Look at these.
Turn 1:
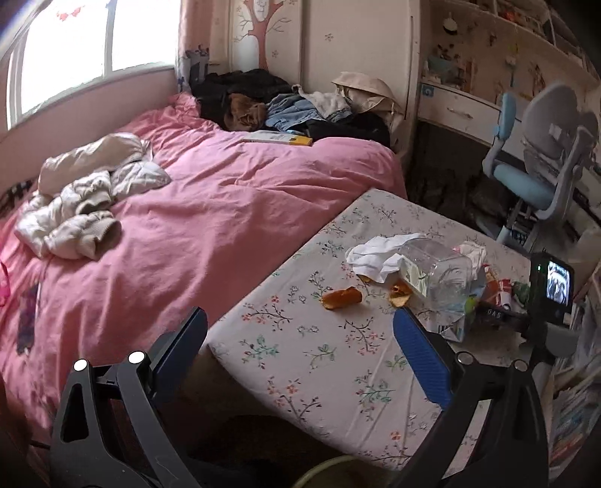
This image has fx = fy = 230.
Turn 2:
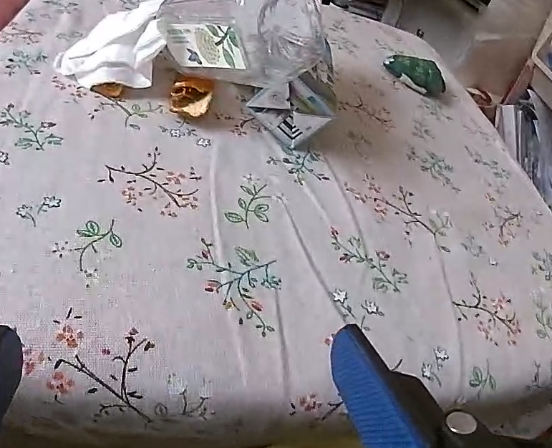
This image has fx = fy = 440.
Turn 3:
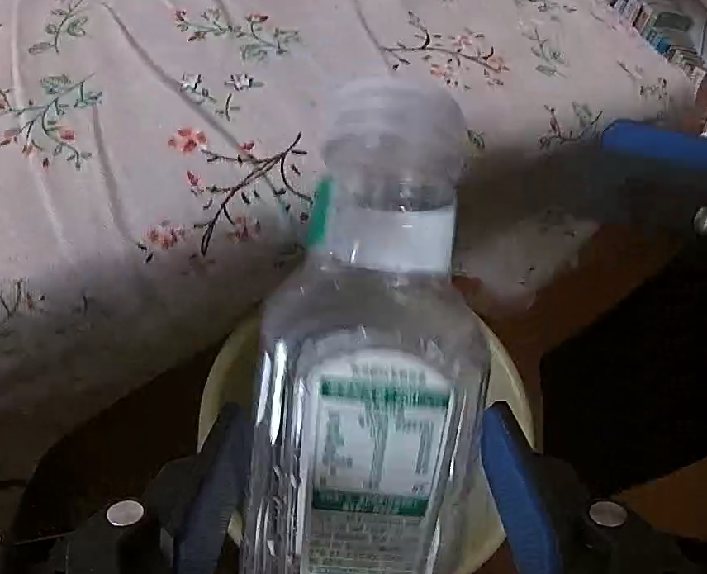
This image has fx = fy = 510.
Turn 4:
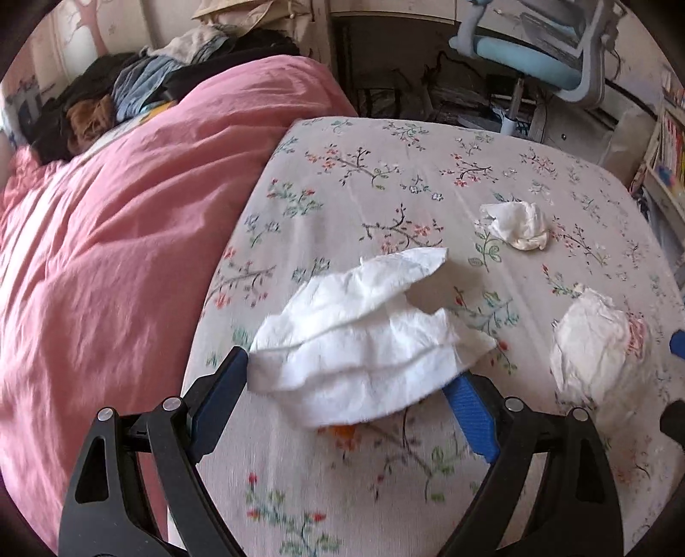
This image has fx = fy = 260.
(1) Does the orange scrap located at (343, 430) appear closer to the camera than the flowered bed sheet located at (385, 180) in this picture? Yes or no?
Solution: yes
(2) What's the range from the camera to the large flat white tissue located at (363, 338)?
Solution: roughly 10.3 centimeters
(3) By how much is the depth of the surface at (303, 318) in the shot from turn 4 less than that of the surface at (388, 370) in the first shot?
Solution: 9.3 centimeters
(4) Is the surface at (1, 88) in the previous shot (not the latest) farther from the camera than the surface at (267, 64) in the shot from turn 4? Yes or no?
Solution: no
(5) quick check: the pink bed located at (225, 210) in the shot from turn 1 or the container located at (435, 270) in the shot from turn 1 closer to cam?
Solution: the container
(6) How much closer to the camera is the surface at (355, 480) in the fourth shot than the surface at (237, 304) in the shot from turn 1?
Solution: 18.8 centimeters
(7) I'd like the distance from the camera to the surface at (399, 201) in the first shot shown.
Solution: roughly 48.9 centimeters
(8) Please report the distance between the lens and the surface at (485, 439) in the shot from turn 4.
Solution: roughly 6.1 centimeters
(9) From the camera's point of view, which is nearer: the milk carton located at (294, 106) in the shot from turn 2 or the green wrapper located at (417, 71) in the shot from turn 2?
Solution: the milk carton
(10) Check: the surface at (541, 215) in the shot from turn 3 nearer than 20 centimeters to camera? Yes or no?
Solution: no
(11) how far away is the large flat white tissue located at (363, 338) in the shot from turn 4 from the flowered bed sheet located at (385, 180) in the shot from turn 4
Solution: roughly 13.5 centimeters
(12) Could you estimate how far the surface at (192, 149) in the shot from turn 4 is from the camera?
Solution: roughly 18.6 centimeters
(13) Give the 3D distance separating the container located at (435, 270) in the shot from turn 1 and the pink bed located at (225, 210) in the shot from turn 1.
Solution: roughly 30.7 centimeters
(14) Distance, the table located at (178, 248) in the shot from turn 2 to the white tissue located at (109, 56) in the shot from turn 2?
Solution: roughly 15.8 centimeters
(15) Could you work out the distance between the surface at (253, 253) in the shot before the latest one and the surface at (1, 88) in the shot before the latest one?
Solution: roughly 11.5 centimeters
